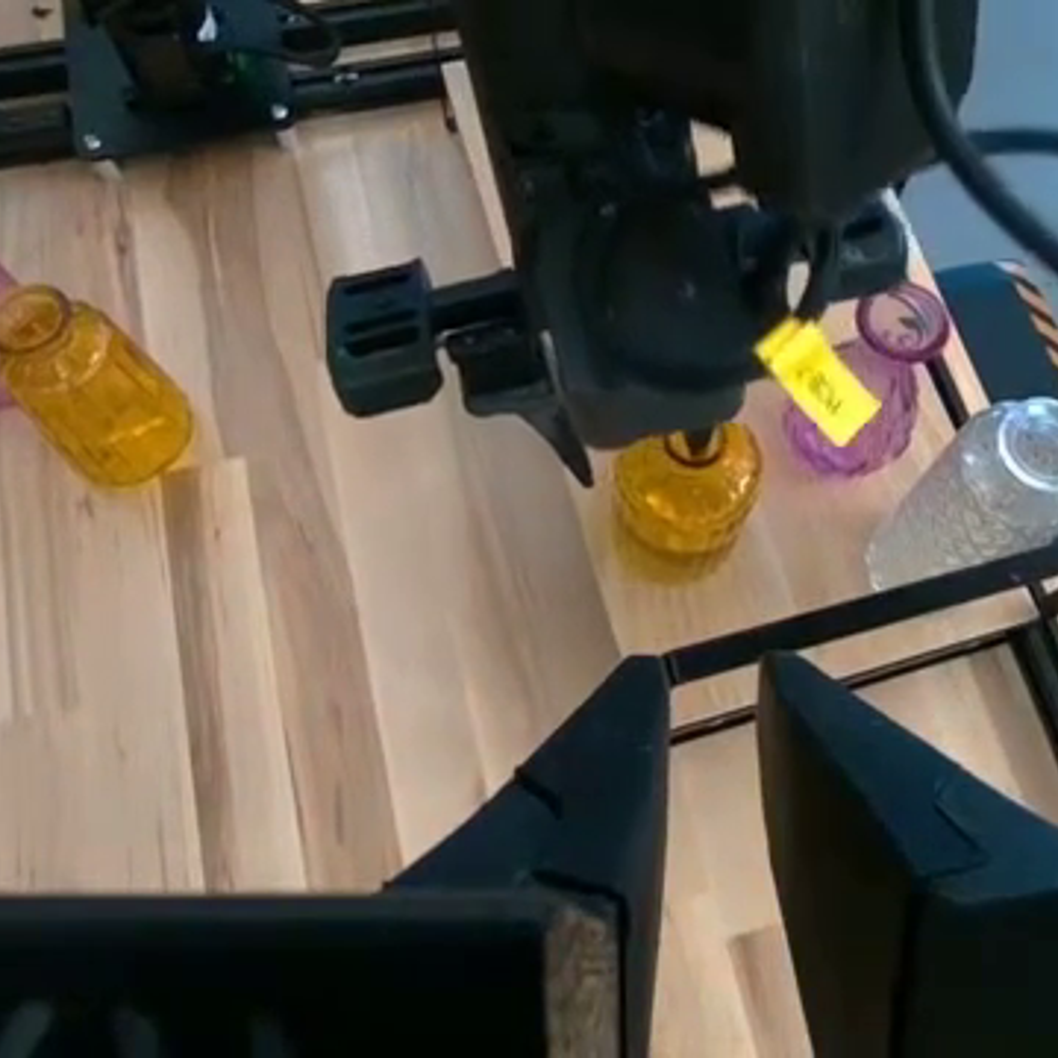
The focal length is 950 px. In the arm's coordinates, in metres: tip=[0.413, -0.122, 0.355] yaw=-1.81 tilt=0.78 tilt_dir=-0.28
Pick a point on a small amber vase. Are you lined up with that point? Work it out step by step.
Small amber vase: pixel (98, 398)
Spot straight below the gripper: (616, 884)
Gap right in the image ≈ -0.244 m
Gap up in the image ≈ 0.204 m
Image right, in the arm's axes = (cos(yaw), sin(yaw)) = (cos(-1.81), sin(-1.81)) = (-0.237, -0.972)
Image up, in the arm's axes = (-sin(yaw), cos(yaw)) = (0.972, -0.237)
Move = gap right · image right + gap up · image up = -0.244 · (-0.237, -0.972) + 0.204 · (0.972, -0.237) = (0.256, 0.189) m
Target = tip + move = (0.413, -0.122) + (0.256, 0.189) = (0.669, 0.067) m
Distance to move = √(0.256² + 0.189²) = 0.318 m
Lined up (within 0.02 m)? 0.318 ≥ 0.02, so no
